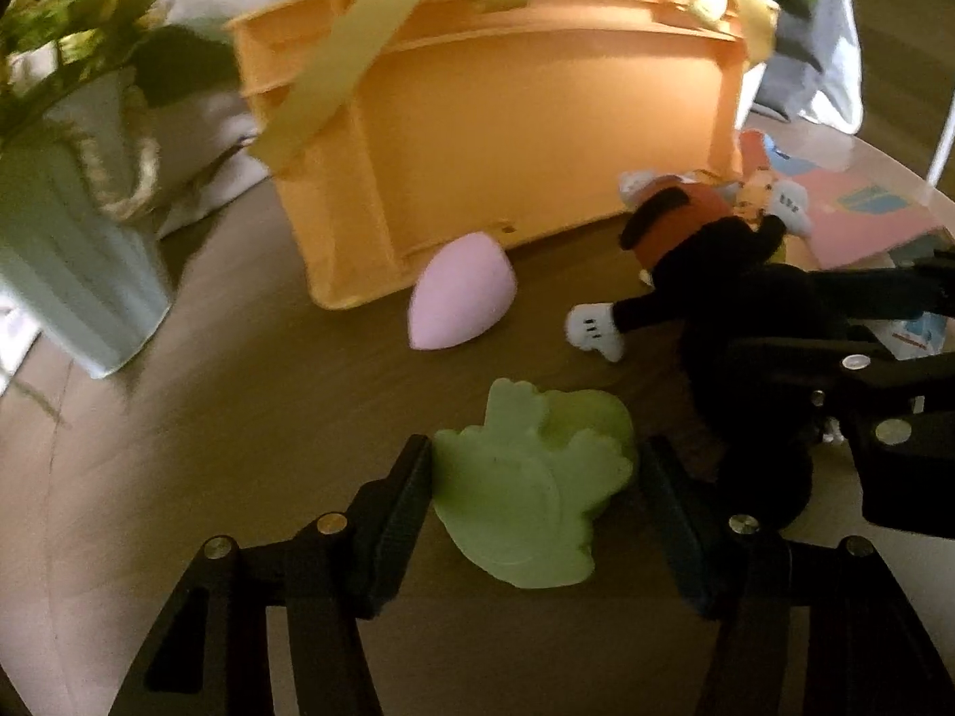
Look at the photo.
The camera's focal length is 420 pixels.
- lens-to-green sponge at (536,487) distance: 97mm
- the pink sponge at (461,297) real width: 45mm
